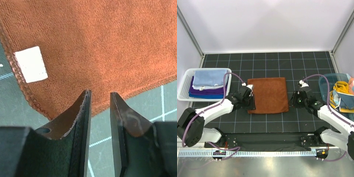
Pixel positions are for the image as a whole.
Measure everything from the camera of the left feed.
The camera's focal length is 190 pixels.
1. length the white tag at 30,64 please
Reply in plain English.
I'd guess 2.6 cm.
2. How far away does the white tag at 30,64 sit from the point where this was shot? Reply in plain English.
It's 14.6 cm away.
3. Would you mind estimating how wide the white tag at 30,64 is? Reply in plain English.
1.8 cm, roughly.
